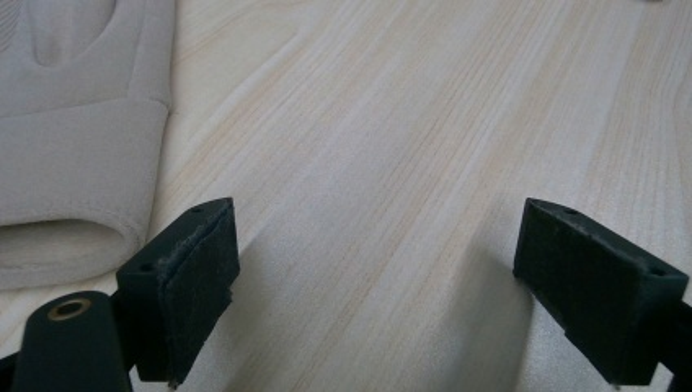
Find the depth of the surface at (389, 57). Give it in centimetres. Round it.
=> 15
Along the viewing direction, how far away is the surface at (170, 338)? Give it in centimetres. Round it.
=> 6
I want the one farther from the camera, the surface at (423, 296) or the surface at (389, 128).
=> surface at (389, 128)
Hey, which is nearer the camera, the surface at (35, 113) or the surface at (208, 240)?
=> surface at (208, 240)
